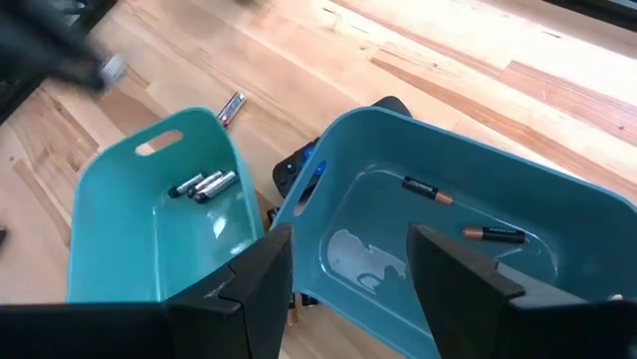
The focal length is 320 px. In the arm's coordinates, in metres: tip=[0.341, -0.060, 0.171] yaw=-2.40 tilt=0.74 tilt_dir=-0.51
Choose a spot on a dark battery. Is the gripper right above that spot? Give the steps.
Dark battery: at (425, 189)
Going straight down, the gripper lands at: (396, 271)
Gap right in the image ≈ 0.030 m
Gap up in the image ≈ 0.066 m
Image right, in the arm's axes = (cos(yaw), sin(yaw)) = (cos(-2.40), sin(-2.40)) = (-0.737, -0.675)
Image up, in the arm's axes = (-sin(yaw), cos(yaw)) = (0.675, -0.737)
Move = gap right · image right + gap up · image up = 0.030 · (-0.737, -0.675) + 0.066 · (0.675, -0.737) = (0.022, -0.069) m
Target = tip + move = (0.341, -0.060) + (0.022, -0.069) = (0.363, -0.129) m
Distance to move = √(0.022² + (-0.069)²) = 0.072 m
Lined up (within 0.02 m)? 0.072 ≥ 0.02, so no
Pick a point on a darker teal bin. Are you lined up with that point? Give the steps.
Darker teal bin: at (379, 146)
Going straight down, the gripper lands at: (396, 271)
Gap right in the image ≈ -0.004 m
Gap up in the image ≈ 0.099 m
Image right, in the arm's axes = (cos(yaw), sin(yaw)) = (cos(-2.40), sin(-2.40)) = (-0.737, -0.675)
Image up, in the arm's axes = (-sin(yaw), cos(yaw)) = (0.675, -0.737)
Move = gap right · image right + gap up · image up = -0.004 · (-0.737, -0.675) + 0.099 · (0.675, -0.737) = (0.070, -0.070) m
Target = tip + move = (0.341, -0.060) + (0.070, -0.070) = (0.411, -0.130) m
Distance to move = √(0.070² + (-0.070)²) = 0.099 m
Lined up (within 0.02 m)? 0.099 ≥ 0.02, so no
